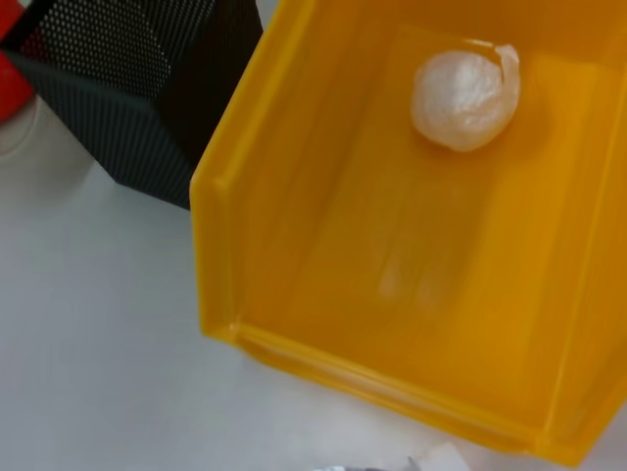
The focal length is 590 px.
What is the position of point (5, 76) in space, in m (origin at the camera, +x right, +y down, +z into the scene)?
(-0.170, -0.087, 0.323)

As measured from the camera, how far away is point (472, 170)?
305 mm

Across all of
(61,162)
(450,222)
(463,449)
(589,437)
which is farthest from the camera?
(61,162)

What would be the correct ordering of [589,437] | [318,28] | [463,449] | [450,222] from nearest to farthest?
[589,437] < [318,28] < [463,449] < [450,222]

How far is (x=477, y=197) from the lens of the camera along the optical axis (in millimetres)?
299

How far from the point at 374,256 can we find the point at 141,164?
119mm

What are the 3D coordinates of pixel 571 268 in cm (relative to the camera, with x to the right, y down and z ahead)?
(11.3, 1.4, 26.8)

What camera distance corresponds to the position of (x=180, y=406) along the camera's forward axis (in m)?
0.278

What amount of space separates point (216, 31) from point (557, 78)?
19.0 cm

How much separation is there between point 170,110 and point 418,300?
0.142m

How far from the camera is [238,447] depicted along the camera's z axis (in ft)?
0.880

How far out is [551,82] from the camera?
0.321 m

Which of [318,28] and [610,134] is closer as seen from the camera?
[318,28]

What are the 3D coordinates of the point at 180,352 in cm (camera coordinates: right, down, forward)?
(-6.7, 5.6, 28.7)

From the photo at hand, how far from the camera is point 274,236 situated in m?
0.241

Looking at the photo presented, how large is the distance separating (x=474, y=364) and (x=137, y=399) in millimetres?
157

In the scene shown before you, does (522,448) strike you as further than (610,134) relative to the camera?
No

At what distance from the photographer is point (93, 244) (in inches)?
12.37

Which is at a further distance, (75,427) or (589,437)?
(75,427)

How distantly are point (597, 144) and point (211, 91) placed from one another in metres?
0.192

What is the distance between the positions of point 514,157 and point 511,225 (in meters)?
0.038

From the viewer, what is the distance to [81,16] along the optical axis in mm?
257

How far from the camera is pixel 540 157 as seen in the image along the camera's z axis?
1.000 ft
